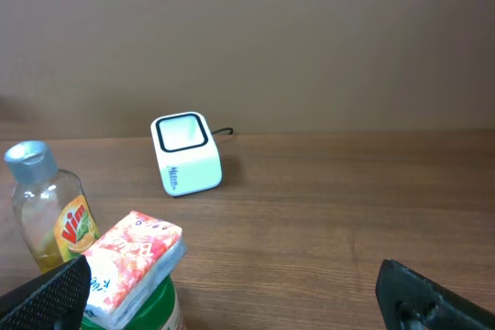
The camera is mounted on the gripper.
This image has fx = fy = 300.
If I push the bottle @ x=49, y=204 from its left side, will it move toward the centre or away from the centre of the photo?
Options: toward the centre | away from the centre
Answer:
toward the centre
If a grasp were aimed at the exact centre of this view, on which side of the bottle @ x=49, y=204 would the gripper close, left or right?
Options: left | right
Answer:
right
